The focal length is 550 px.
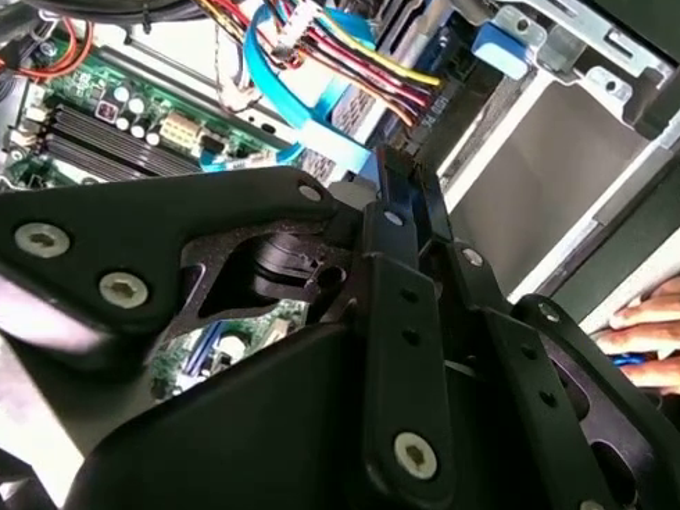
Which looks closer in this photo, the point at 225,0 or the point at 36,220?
the point at 36,220

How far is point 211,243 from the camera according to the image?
0.092m

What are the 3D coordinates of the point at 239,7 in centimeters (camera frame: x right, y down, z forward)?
(-4.4, -10.8, 23.6)

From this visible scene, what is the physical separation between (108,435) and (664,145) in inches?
6.77

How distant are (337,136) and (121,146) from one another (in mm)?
212

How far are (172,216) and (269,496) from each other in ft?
0.148

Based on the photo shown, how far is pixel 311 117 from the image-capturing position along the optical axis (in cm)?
15.2

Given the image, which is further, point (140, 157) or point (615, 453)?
point (140, 157)

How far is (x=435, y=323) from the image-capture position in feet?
0.297

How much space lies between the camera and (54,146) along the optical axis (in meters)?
0.321

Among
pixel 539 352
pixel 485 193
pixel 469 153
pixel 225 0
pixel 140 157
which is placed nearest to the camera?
pixel 539 352

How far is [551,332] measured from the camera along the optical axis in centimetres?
11.5

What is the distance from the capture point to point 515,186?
275mm

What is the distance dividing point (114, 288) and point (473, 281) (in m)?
0.075

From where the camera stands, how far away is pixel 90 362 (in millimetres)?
69

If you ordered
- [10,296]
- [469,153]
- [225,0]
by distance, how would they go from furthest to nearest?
[225,0]
[469,153]
[10,296]

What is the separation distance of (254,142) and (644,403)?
0.266 m

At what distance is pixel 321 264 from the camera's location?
11.4 cm

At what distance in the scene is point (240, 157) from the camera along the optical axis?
331mm

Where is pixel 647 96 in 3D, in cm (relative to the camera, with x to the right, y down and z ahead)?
(9.2, -4.7, 15.8)

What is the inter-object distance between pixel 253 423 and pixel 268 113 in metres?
0.279

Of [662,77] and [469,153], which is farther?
[469,153]

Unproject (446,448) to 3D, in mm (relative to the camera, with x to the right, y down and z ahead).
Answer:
(13, 24, 69)
